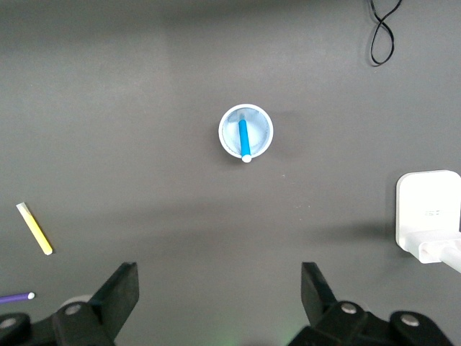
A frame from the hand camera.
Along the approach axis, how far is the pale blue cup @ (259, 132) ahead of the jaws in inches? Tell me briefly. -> It's 15.5in.
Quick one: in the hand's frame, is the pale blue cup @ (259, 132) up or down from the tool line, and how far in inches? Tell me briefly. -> Target offset 3.7in up.
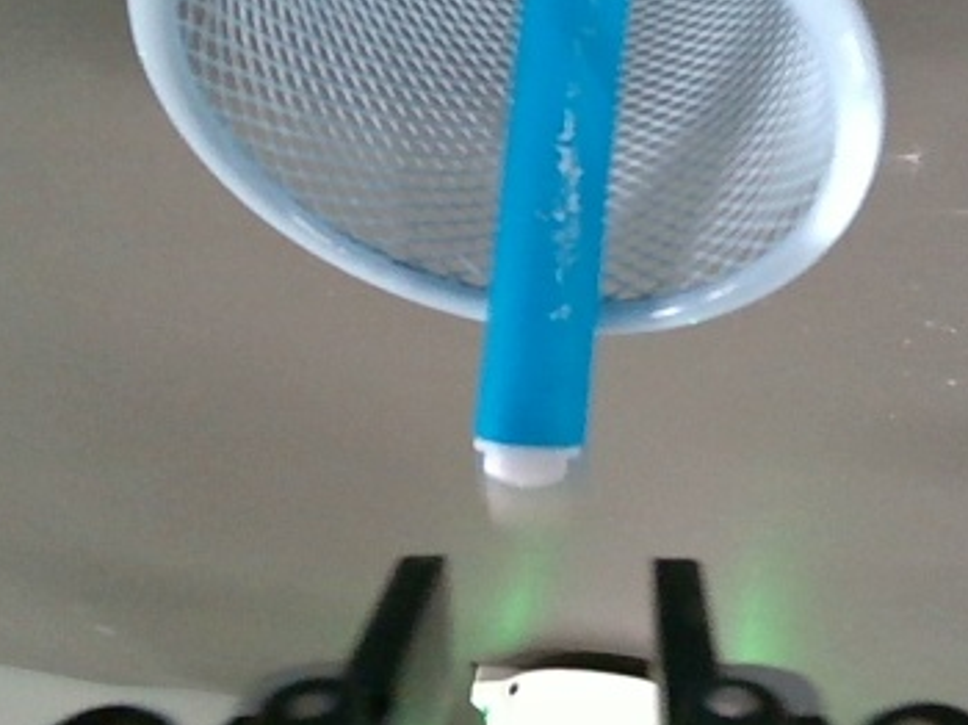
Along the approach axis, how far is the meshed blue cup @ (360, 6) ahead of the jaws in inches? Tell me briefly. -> It's 0.4in.
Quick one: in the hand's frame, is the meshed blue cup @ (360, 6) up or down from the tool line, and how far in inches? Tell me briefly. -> Target offset 3.8in up.
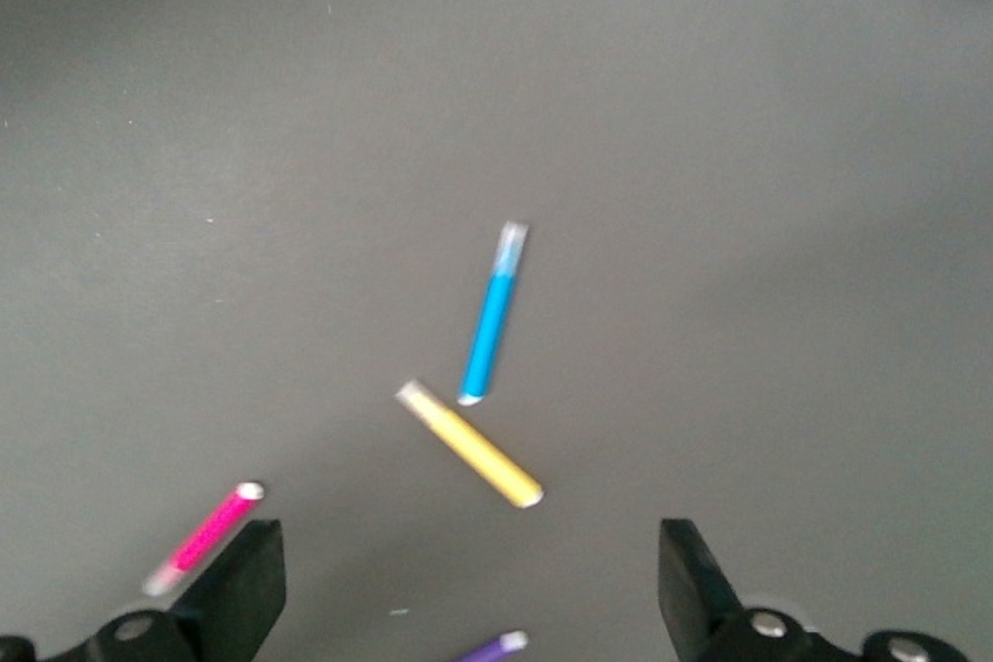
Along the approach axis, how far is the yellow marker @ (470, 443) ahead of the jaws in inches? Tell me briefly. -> It's 12.0in.
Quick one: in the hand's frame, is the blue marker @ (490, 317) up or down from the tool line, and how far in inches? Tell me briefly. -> Target offset 1.0in up.
